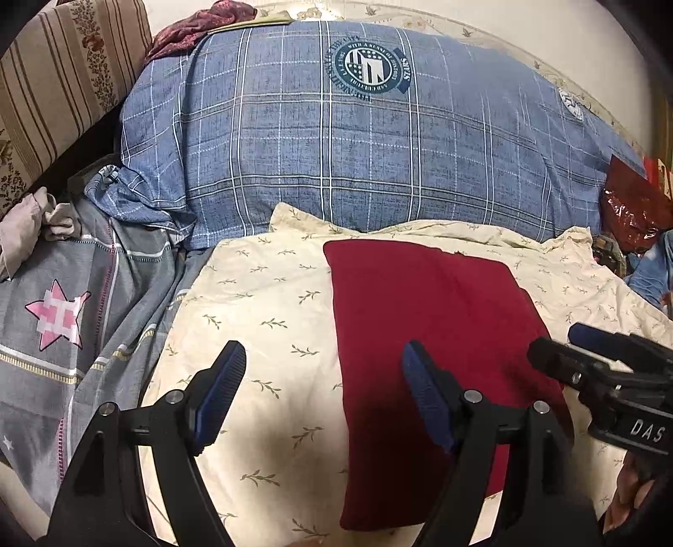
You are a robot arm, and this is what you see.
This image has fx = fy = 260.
Find which of the blue plaid pillow near (358,147) and the cream leaf-print sheet near (261,303) lies farther from the camera.
blue plaid pillow
Distance of the folded garment near (425,320) from camera < 40 cm? Yes or no?
Yes.
Between the spot at (353,193) and the spot at (491,456), which is at greater depth?
spot at (353,193)
Taking depth into account, what's the distance between the folded garment near (425,320) and the spot at (491,456)? Answer in cm. Digits only.
14.3
Can you see whether the spot at (433,206) or the spot at (438,436) is farther from the camera?
spot at (433,206)
Check whether the distance from the camera to the spot at (306,77) exceeds 17 cm. Yes or no?
Yes.
